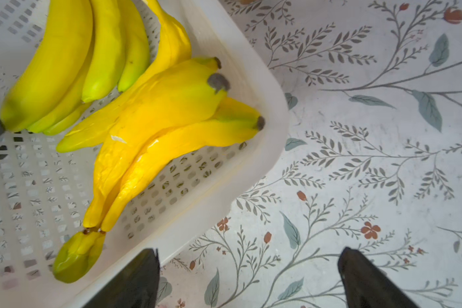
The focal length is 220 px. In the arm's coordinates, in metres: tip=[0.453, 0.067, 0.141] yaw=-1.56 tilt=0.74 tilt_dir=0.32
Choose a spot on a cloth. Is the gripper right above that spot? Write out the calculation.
Cloth: at (417, 150)
Spot straight below the gripper: (286, 225)
Error right in the image ≈ 0.117 m
Error up in the image ≈ 0.064 m
Image right, in the arm's axes = (cos(yaw), sin(yaw)) = (cos(-1.56), sin(-1.56)) = (0.011, -1.000)
Image up, in the arm's axes = (-sin(yaw), cos(yaw)) = (1.000, 0.011)
Move = error right · image right + error up · image up = 0.117 · (0.011, -1.000) + 0.064 · (1.000, 0.011) = (0.065, -0.116) m
Goal = tip + move = (0.453, 0.067) + (0.065, -0.116) = (0.518, -0.049) m
Distance to move = √(0.065² + (-0.116)²) = 0.133 m
Lined up (within 0.02 m)? 0.133 ≥ 0.02, so no
